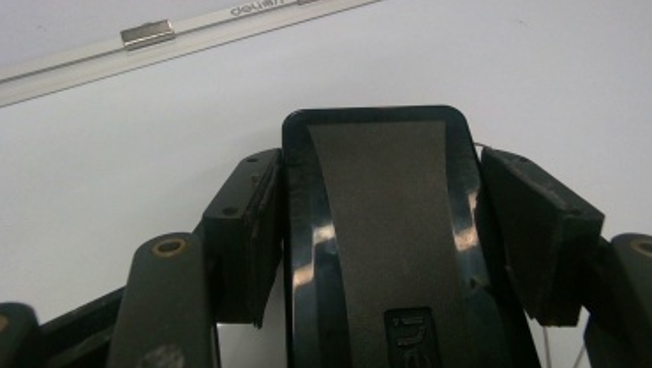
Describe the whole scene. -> A black, rounded-corner object with a matte grey panel sits between the two dark jaws of a gripper. Behind it is a plain white surface. At the top left, a pale strip with a metal clip and some printed lettering runs at an angle.
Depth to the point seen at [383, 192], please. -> The scene depth at the point seen at [383, 192] is 88 mm.
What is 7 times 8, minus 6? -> It's 50
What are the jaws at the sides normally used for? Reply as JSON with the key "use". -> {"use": "gripping and holding objects"}
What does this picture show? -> A dark gripper's two jaws hold a glossy black object with a matte grey middle over a white surface.
